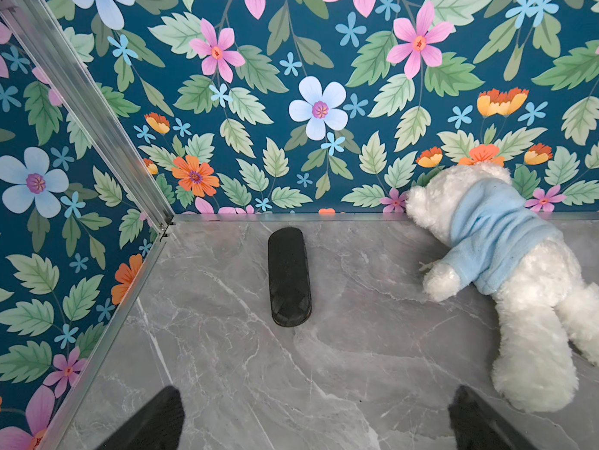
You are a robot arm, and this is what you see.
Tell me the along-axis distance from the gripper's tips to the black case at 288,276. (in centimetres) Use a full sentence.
For the fingertips to be even with the black case at 288,276, the arm must advance 29.3 centimetres.
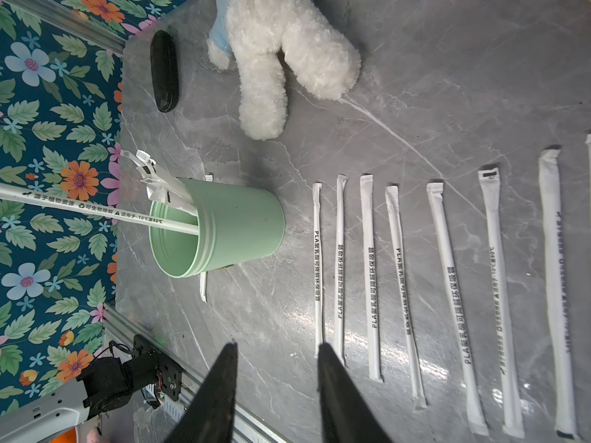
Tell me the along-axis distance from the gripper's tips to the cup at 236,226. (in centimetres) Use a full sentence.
For the fingertips to be even with the cup at 236,226, the arm must advance 19.9 centimetres.
